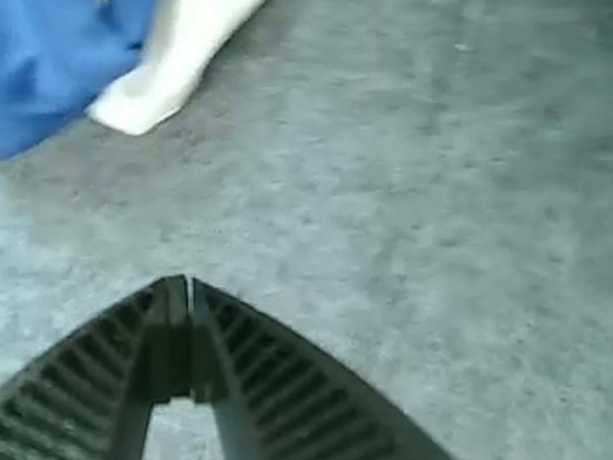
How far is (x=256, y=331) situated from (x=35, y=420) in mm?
35

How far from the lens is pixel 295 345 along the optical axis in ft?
0.371

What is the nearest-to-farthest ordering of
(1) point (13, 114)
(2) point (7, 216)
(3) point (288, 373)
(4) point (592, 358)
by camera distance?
(3) point (288, 373) < (1) point (13, 114) < (4) point (592, 358) < (2) point (7, 216)

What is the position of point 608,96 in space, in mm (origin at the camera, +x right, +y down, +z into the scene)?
(91, -41, 245)

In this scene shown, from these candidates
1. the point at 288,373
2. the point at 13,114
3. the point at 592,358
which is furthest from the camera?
the point at 592,358

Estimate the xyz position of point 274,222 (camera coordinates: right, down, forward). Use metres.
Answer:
(-0.011, -0.003, 0.268)

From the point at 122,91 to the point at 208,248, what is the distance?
0.213ft

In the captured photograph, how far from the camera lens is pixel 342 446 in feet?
0.308

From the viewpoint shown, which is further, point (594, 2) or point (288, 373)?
point (594, 2)

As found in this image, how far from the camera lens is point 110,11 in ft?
0.741

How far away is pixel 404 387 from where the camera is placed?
10.58 inches

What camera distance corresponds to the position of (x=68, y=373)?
10.4cm

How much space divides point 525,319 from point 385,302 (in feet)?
0.142

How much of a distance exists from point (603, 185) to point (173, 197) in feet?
0.455

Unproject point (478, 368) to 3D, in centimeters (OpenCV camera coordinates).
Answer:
(5.5, 4.4, 26.3)

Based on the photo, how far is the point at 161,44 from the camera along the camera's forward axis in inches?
9.31

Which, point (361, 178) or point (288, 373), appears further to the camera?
point (361, 178)

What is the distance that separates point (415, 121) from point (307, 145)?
3.6cm

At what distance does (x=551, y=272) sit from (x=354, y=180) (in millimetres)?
67

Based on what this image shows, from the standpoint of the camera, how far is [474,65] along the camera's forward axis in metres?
0.250

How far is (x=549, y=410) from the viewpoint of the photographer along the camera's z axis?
0.260 m

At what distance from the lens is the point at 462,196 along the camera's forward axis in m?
0.257
